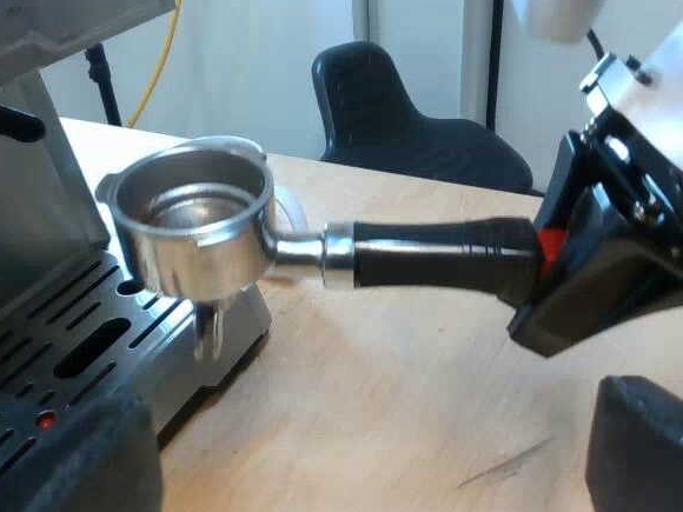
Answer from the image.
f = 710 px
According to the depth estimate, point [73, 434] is 99 mm from the camera.
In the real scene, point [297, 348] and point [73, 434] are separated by 399 mm, point to point.
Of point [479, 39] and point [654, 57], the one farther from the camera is point [479, 39].
